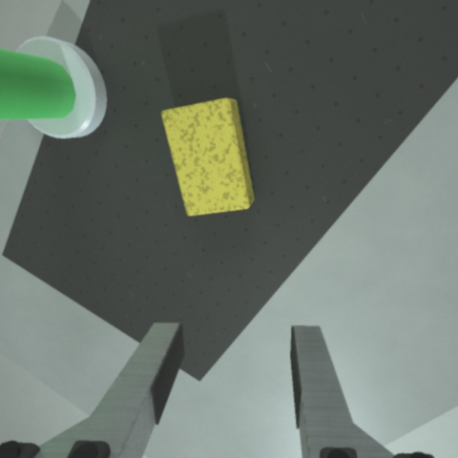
Prompt: Which gripper-frame move puts the fingers right at the surface at (453, 84) in cm? Answer in JSON. Positive means right and up and forward.
Response: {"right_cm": 16.6, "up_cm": 10.1, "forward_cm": 20.5}

Prompt: Estimate the camera's range to the sponge. (in cm) Answer in JSON.
Response: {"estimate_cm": 27.8}

Prompt: Along the gripper's pointing direction, how far is the fingertip plane from the surface at (71, 95) in cm? Answer in JSON.
Response: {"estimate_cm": 22.2}

